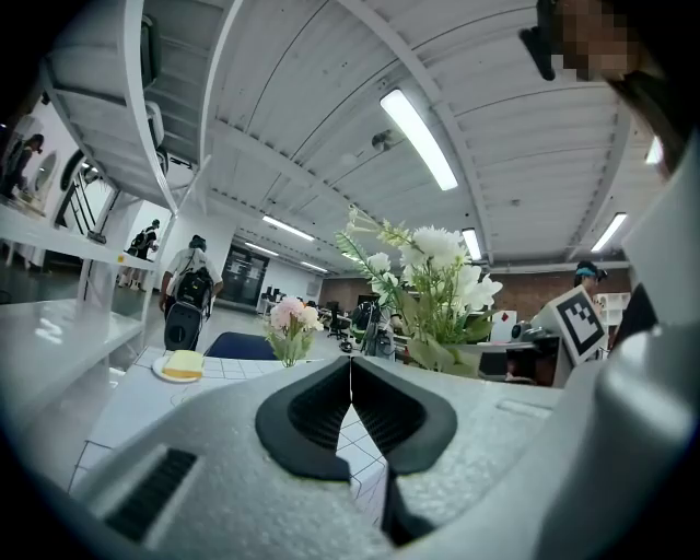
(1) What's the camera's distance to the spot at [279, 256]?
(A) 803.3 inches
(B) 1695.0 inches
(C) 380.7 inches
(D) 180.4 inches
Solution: D
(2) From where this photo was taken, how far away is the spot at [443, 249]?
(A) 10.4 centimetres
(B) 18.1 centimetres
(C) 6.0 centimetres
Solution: B
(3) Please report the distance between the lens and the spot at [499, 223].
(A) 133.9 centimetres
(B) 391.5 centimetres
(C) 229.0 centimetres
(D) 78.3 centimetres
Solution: C
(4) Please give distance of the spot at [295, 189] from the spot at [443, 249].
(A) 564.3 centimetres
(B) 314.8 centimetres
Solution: B
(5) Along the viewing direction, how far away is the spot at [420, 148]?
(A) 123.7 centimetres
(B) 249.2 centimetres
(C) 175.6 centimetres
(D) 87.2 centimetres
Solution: A
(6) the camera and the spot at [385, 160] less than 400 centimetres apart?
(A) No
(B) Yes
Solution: B
